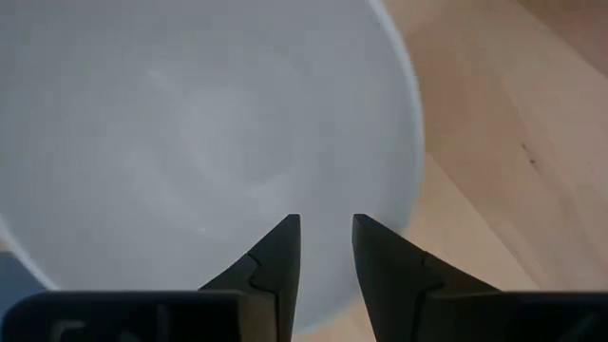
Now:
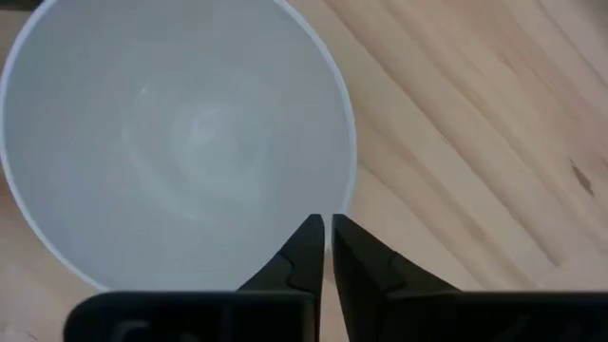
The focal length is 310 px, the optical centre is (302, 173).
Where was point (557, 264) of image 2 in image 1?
out of view
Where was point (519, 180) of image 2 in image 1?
out of view
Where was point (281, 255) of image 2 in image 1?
on the gripper
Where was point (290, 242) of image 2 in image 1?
on the gripper
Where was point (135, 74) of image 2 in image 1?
out of view
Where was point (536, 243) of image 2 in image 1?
out of view
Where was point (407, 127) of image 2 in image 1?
out of view
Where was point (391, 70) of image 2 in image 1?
out of view
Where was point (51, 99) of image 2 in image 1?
out of view
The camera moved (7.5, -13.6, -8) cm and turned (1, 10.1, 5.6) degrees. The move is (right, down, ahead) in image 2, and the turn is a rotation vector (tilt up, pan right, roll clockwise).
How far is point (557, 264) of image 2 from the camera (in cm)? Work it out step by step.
Same point in image 1: out of view, so can't triangulate
Depth ≈ 22.9 cm
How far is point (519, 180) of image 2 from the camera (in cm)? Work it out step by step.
Same point in image 1: out of view, so can't triangulate
Depth ≈ 21.9 cm
